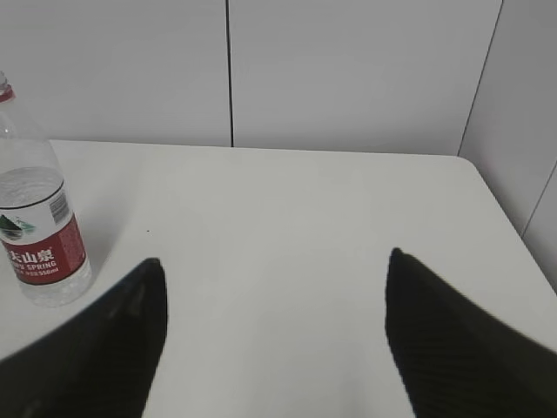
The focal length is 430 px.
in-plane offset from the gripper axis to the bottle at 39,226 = 19.6 cm to the left, 10.3 cm down
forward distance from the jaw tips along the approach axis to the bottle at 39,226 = 22.6 cm
